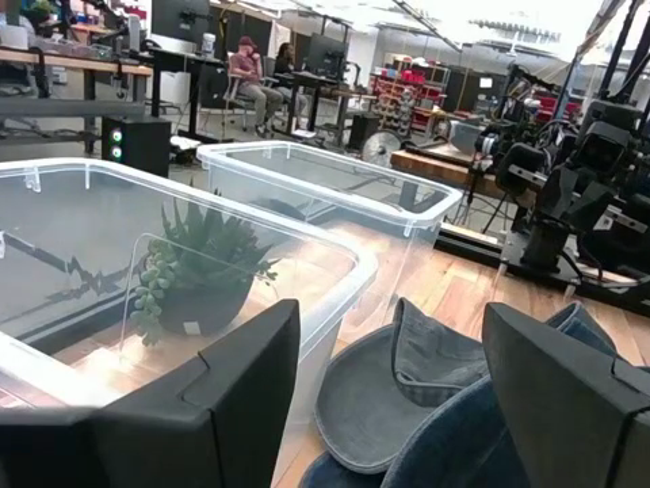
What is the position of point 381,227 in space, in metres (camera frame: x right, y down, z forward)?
(0.050, -0.015, 0.381)

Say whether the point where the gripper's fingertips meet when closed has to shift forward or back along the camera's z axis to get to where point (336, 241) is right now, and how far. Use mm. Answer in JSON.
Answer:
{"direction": "forward", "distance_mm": 170}

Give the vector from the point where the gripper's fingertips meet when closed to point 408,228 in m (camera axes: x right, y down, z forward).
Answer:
(0.052, -0.033, 0.261)

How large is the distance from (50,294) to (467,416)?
12.50 inches

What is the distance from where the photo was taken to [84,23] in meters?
3.51

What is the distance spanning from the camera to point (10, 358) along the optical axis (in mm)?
155

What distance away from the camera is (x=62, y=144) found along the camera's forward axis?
368.1cm

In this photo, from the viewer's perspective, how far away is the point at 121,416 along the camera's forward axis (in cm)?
3.9

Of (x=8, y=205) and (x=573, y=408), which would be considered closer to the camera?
(x=573, y=408)

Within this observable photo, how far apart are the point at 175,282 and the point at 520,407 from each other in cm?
31.4

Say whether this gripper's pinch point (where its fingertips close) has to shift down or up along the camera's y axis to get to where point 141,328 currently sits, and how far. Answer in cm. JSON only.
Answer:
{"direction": "down", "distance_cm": 5.3}

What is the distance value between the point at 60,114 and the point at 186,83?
141.4cm

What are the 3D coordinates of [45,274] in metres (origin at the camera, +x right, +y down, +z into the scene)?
(-0.208, 0.023, 0.343)

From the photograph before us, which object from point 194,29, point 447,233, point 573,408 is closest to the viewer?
point 573,408

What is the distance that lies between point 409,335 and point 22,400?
0.31 m

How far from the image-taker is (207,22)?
426.2cm

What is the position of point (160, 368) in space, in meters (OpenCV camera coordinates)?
(-0.138, 0.105, 0.380)

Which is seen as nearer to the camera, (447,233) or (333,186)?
(333,186)

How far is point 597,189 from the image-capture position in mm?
489

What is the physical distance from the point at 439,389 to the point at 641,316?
48.2cm

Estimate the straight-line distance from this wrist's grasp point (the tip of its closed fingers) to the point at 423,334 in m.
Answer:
0.32

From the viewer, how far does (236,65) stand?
14.681 feet

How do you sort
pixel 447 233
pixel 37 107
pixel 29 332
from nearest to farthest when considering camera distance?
pixel 29 332
pixel 447 233
pixel 37 107

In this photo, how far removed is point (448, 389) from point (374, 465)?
98 mm

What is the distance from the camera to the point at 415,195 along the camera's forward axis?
1.743 ft

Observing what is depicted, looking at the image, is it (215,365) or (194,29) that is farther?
(194,29)

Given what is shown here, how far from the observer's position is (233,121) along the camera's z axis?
4.74m
